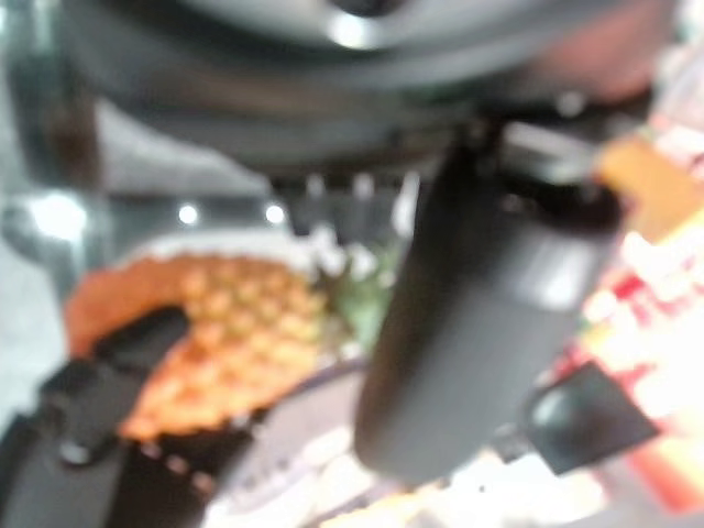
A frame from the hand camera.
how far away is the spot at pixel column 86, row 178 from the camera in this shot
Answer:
Depth: 184mm.
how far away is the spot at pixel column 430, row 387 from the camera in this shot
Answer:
Depth: 68mm.
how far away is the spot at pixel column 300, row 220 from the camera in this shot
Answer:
Depth: 139mm.
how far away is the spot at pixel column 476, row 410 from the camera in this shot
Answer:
Depth: 68mm.
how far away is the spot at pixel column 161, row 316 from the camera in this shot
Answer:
Depth: 137mm.
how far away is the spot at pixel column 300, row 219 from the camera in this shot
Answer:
Depth: 139mm.
